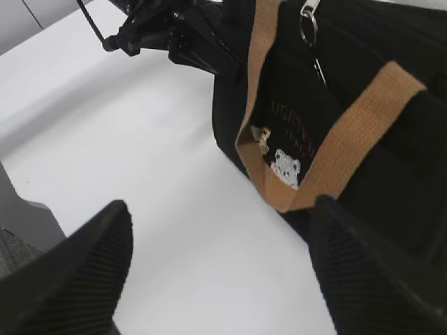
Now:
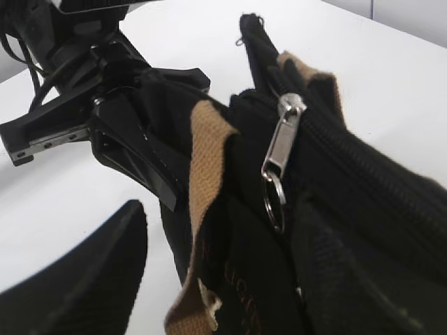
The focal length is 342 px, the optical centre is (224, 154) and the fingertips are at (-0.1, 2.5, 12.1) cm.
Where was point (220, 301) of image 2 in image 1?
[269, 131]
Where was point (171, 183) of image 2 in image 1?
[234, 59]
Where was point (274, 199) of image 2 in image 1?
[308, 30]
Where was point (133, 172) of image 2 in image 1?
[200, 64]
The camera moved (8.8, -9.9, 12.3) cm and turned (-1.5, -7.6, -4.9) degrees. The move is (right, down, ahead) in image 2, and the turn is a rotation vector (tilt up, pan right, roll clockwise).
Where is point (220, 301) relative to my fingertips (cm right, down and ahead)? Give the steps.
Match in image 1: (269, 131)
Lens distortion: small
Corrected for the turn = (269, 131) rotated by (1.5, 7.6, 4.9) degrees = (319, 127)
Parallax in y = 127 - 301 = -174 px
Pixels from centre = 127 - 154 = -27 px
Depth = (focal length × move down - pixels from centre × move ahead) / parallax = (342 × (-9.9) - (-27) × 12.3) / (-174) = (-3385.8 - (-332.1)) / (-174) = -3053.7 / (-174) = 17.6 cm
Right of the camera = (x - centre x) × depth / focal length = (220 - 224) × 17.6 / 342 = -0.2 cm
Down from the camera = (y - centre y) × depth / focal length = (301 - 154) × 17.6 / 342 = 7.6 cm
Offset = (right, down, depth) - fingertips = (-0.2, 7.6, 17.6) - (-0.1, 2.5, 12.1) = (-0.1, 5.1, 5.5) cm
Between the fingers? no
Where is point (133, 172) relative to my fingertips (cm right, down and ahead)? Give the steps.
Match in image 1: (200, 64)
Lens distortion: small
Corrected for the turn = (200, 64) rotated by (1.5, 7.6, 4.9) degrees = (254, 54)
Parallax in x = 254 - 133 = 121 px
Pixels from centre = 254 - 224 = 30 px
Depth = (focal length × move right - pixels from centre × move ahead) / parallax = (342 × 8.8 - 30 × 12.3) / 121 = (3009.6 - 369) / 121 = 2640.6 / 121 = 21.8 cm
Right of the camera = (x - centre x) × depth / focal length = (133 - 224) × 21.8 / 342 = -5.8 cm
Down from the camera = (y - centre y) × depth / focal length = (172 - 154) × 21.8 / 342 = 1.1 cm
Offset = (right, down, depth) - fingertips = (-5.8, 1.1, 21.8) - (-0.1, 2.5, 12.1) = (-5.7, -1.4, 9.7) cm
Between the fingers? no
